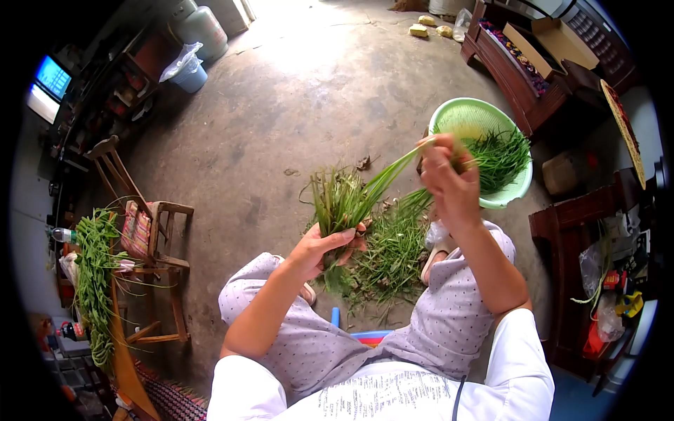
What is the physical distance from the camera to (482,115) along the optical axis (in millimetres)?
510

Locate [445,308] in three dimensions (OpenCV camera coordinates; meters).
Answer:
(0.223, 0.205, 0.385)

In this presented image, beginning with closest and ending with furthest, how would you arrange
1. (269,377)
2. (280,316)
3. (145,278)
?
(269,377)
(280,316)
(145,278)

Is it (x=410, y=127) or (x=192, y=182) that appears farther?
(x=192, y=182)

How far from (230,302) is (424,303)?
1.487ft

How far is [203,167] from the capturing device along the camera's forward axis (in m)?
1.06

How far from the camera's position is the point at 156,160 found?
112.4 cm

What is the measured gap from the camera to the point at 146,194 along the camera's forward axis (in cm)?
110.8

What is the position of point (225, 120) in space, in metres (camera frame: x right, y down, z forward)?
(-0.680, -0.536, 1.071)

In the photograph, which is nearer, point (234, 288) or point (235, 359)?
point (235, 359)

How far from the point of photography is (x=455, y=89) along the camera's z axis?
94.7cm

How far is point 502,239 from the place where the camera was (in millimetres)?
330

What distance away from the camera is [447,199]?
0.697 feet

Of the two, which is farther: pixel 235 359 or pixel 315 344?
pixel 315 344

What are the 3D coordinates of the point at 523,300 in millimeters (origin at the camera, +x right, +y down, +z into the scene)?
(305, 149, 236)

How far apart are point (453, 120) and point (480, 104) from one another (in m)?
0.10

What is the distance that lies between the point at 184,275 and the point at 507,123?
60.71 inches

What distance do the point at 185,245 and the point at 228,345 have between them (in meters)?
0.93

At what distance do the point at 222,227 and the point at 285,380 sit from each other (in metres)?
0.80

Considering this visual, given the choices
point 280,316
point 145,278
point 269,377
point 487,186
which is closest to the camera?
point 269,377

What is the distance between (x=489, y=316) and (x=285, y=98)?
48.65 inches

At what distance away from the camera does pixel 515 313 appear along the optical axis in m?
0.23

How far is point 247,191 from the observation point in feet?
3.19
